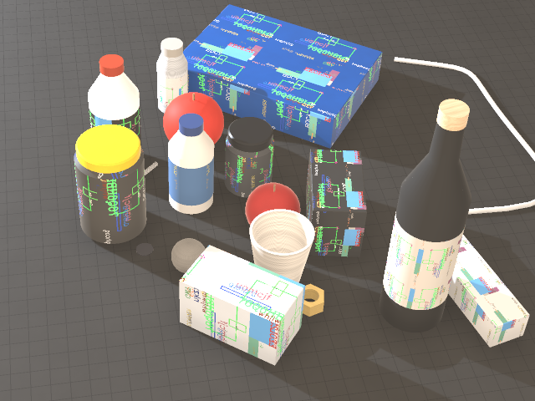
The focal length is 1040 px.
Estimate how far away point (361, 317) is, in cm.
121.8
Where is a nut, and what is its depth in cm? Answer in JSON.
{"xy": [315, 296], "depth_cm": 122.9}
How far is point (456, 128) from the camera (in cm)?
102.5
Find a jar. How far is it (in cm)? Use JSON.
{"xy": [110, 184], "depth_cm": 120.9}
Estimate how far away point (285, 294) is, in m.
1.141
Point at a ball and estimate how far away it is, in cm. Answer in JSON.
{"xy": [186, 253], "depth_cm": 122.6}
